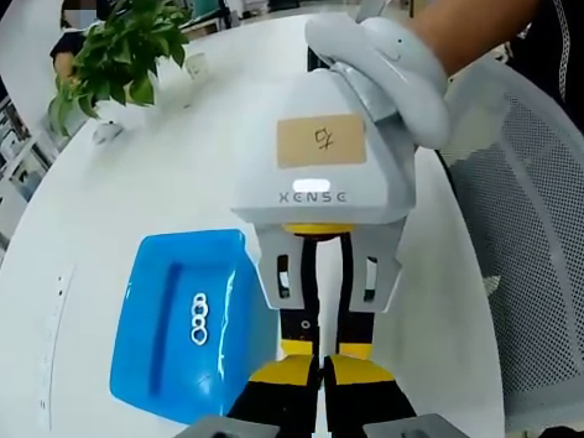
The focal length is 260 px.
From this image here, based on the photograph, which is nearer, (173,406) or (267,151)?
(267,151)

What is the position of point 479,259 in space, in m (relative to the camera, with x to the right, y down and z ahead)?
(0.233, 0.047, 0.264)

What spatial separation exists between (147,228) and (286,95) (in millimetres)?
329

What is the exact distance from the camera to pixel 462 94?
28.7cm

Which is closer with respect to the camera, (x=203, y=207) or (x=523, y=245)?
(x=523, y=245)

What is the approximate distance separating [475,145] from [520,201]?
134 mm

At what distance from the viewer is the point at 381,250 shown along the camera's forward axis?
0.137 metres

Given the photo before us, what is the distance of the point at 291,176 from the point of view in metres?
0.074

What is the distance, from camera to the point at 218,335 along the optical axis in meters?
0.223

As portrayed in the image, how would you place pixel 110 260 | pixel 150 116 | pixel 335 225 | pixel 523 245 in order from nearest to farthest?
pixel 335 225 → pixel 523 245 → pixel 110 260 → pixel 150 116

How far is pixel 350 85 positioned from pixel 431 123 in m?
0.028

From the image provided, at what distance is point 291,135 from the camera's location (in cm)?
7.5

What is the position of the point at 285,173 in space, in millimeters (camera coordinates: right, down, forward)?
(-2, -13, 75)

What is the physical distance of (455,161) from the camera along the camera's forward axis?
357 mm

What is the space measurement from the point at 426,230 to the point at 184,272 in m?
0.269

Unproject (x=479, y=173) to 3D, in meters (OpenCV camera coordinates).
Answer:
(0.259, -0.069, 0.294)

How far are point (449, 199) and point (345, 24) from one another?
27.1 centimetres

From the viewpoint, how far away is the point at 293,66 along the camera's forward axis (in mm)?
597

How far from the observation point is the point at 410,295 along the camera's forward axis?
216 mm

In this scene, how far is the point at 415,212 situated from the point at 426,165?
8.7 centimetres

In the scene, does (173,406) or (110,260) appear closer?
(173,406)

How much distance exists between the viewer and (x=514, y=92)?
0.676 feet

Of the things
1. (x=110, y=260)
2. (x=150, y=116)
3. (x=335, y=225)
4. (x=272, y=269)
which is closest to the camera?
(x=335, y=225)
